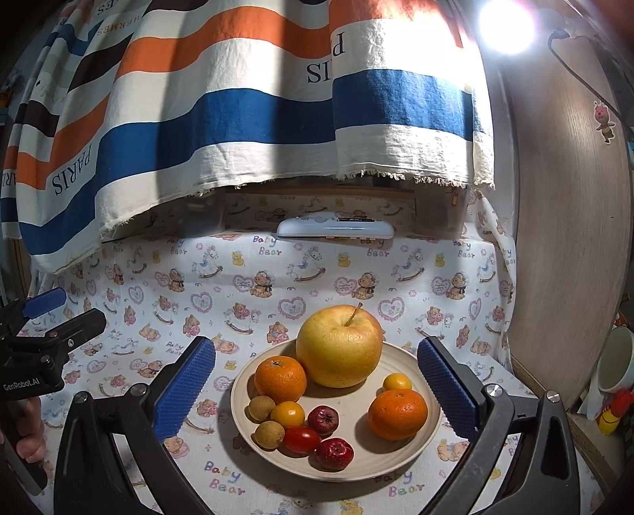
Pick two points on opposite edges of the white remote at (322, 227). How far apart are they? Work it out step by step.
Actual span ≈ 13.8 cm
Endpoints: (277, 226), (394, 229)
Span in pixels = √((394 - 277)² + (229 - 226)²) = 117 px
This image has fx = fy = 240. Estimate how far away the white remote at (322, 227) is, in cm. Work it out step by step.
Distance = focal length · actual span / span in pixels = 240 · 13.8 / 117 = 28.3 cm
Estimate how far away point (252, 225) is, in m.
0.37
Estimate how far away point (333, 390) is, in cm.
22.4
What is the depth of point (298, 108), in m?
0.28
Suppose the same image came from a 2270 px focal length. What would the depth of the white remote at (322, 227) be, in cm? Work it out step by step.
Distance = focal length · actual span / span in pixels = 2270 · 13.8 / 117 = 267.7 cm
